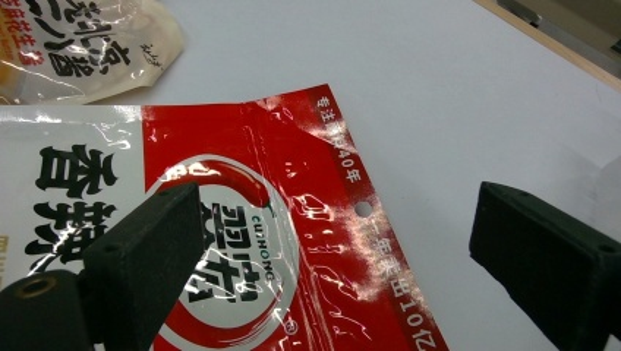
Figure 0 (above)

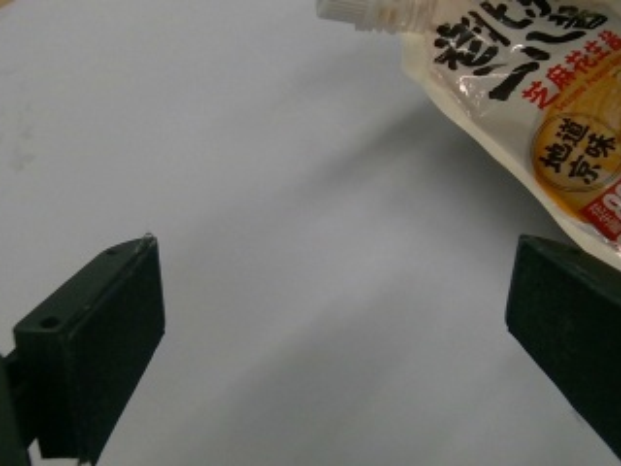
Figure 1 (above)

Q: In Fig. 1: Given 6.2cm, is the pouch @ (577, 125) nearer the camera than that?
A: no
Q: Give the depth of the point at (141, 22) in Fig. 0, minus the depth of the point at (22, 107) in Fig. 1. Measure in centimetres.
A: -5.8
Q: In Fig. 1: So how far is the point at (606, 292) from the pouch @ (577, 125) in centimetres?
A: 10.2
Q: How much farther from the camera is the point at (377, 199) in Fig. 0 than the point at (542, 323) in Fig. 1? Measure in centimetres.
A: 6.3
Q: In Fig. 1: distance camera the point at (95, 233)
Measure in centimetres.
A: 18.2
